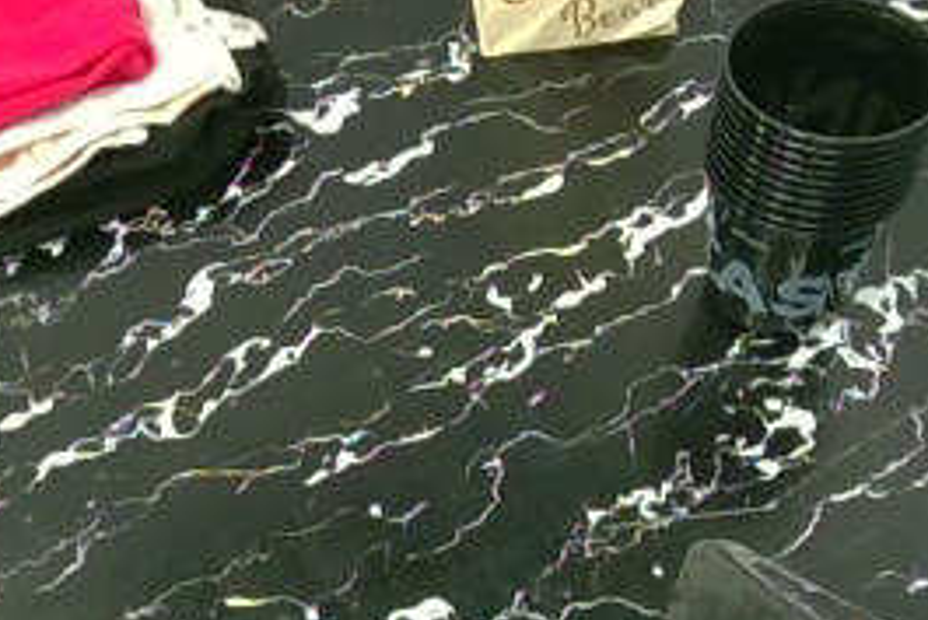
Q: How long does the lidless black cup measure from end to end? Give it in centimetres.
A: 14.7
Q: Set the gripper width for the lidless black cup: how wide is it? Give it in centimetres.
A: 8.2
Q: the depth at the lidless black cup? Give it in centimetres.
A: 59.6
